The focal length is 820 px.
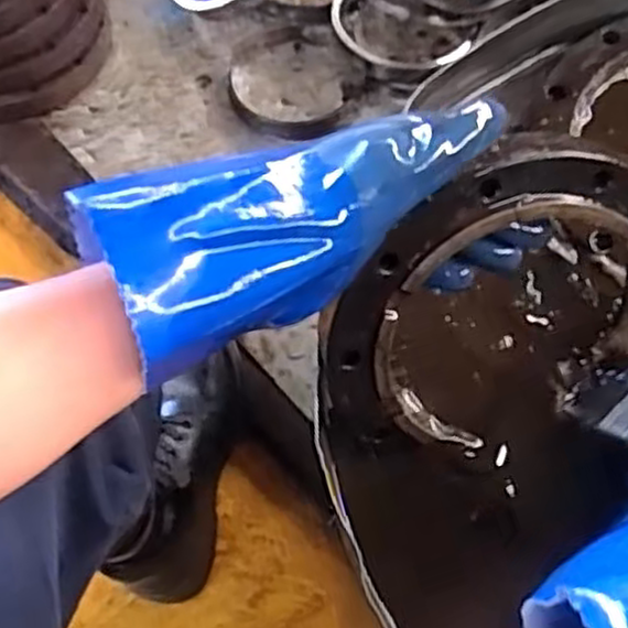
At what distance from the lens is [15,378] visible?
0.36 m

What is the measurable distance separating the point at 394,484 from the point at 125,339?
7.78 inches

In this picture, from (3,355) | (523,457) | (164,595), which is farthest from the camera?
(164,595)

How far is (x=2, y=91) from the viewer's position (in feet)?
3.29

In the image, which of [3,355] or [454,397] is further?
[454,397]

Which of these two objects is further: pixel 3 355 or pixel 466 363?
pixel 466 363

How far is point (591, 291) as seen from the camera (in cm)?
52.3

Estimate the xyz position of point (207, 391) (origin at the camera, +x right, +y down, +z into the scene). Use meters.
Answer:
(-0.102, 0.076, 0.827)

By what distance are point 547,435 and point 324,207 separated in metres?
0.22

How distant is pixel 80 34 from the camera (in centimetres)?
101.3

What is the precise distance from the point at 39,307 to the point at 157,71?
762 millimetres

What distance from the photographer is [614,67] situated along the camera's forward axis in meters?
0.58

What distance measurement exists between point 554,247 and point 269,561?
0.46 m

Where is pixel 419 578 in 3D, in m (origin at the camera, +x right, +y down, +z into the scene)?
(0.061, 0.152, 0.472)

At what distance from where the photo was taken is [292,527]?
2.744 ft

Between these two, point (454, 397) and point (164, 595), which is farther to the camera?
point (164, 595)

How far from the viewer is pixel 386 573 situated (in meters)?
0.47

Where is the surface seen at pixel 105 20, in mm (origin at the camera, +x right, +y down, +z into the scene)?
(-253, -362, 1038)

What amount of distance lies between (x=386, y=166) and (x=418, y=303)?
179mm

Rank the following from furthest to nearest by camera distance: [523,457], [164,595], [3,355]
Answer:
1. [164,595]
2. [523,457]
3. [3,355]

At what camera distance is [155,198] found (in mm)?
348

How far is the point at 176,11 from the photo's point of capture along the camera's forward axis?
3.523ft

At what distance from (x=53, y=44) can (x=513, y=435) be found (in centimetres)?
75.1
